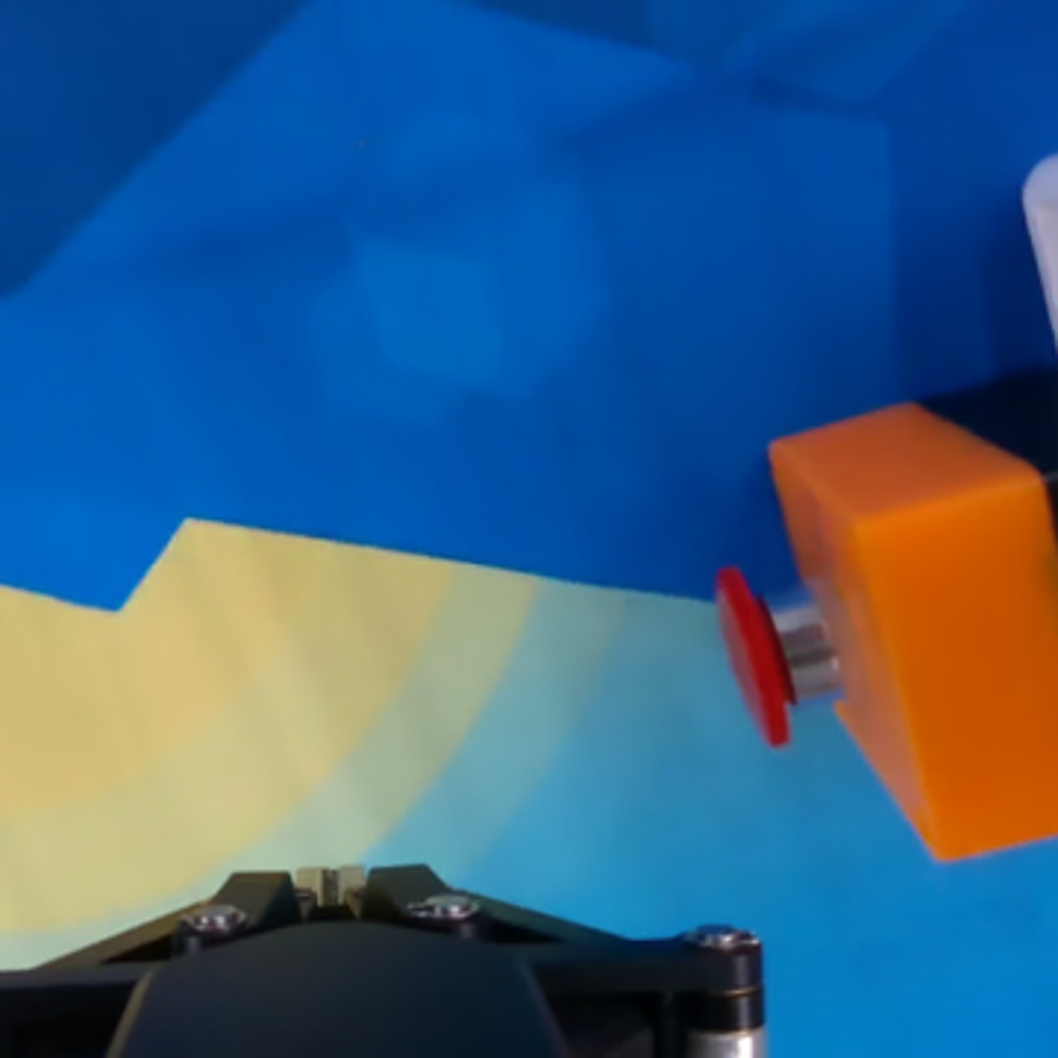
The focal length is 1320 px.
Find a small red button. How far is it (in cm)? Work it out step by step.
Pixel: (750, 633)
Edges: (727, 568), (785, 741)
Apparent span = √((785 − 727)² + (741 − 568)²) = 182 px
Real span ≈ 4.0 cm
Depth = focal length × real span ÷ apparent span = 1320 × 4.0 ÷ 182 = 29.0 cm
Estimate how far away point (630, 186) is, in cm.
30.4
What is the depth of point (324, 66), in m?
0.303
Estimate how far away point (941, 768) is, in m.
0.255
